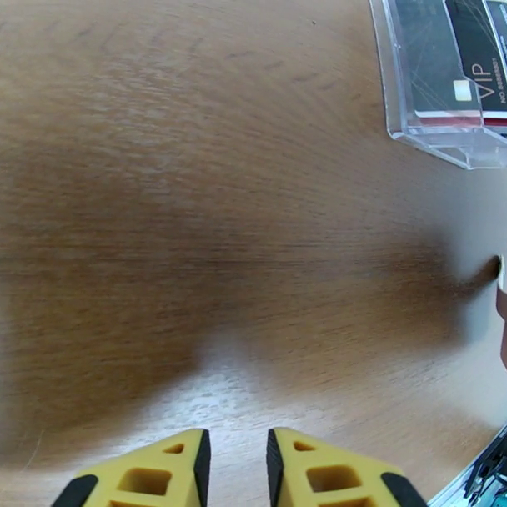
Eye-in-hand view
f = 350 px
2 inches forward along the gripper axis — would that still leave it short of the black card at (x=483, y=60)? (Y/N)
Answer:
Y.
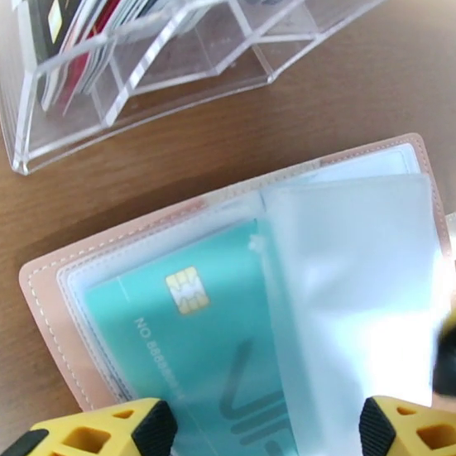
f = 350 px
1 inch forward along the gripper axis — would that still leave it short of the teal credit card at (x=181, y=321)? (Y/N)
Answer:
N.
